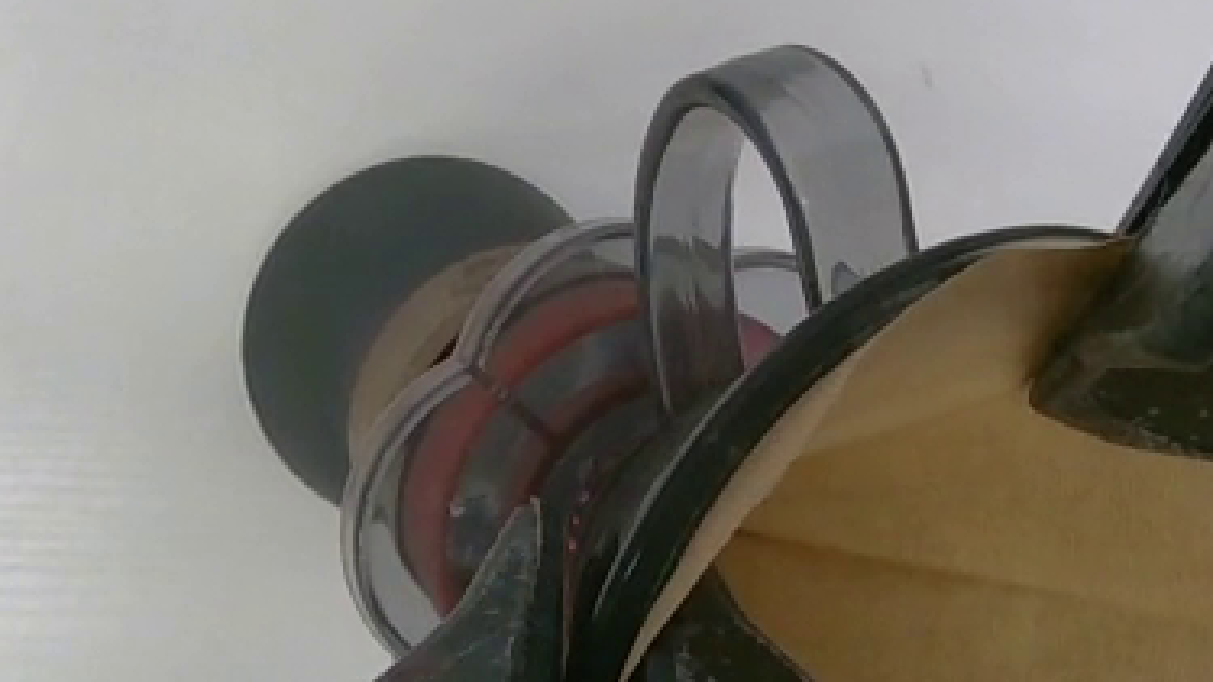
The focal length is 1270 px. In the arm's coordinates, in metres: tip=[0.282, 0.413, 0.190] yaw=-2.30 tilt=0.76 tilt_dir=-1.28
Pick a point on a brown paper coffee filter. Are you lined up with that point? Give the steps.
Brown paper coffee filter: pixel (1062, 583)
Going straight down, the gripper lands at: (465, 421)
Gap right in the image ~ 0.051 m
Gap up in the image ~ -0.008 m
Image right, in the arm's axes = (cos(yaw), sin(yaw)) = (cos(-2.30), sin(-2.30)) = (-0.666, -0.746)
Image up, in the arm's axes = (-sin(yaw), cos(yaw)) = (0.746, -0.666)
Move = gap right * image right + gap up * image up = 0.051 * (-0.666, -0.746) + (-0.008) * (0.746, -0.666) = (-0.040, -0.033) m
New position = tip + move = (0.282, 0.413) + (-0.040, -0.033) = (0.242, 0.380) m
Length of the move = sqrt((-0.040)**2 + (-0.033)**2) = 0.052 m
Lined up (within 0.02 m)? 0.052 >= 0.02, so no
